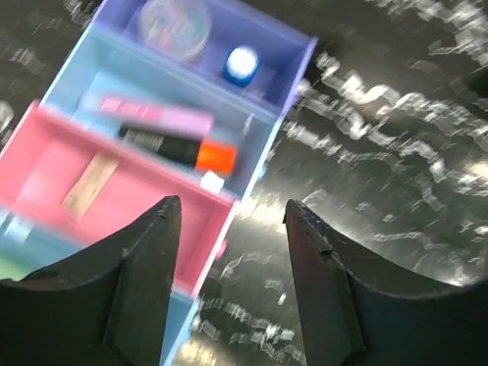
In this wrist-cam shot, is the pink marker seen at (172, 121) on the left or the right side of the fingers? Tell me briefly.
Should be left.

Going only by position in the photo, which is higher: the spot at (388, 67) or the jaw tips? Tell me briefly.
In the photo, the spot at (388, 67) appears higher than the jaw tips.

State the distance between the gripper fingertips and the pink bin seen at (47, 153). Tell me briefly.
Distance is 0.248 metres.

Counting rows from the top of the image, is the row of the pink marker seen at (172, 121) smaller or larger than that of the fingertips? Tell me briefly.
The row number is smaller for the pink marker seen at (172, 121).

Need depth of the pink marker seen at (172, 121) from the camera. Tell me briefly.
About 0.344 metres.

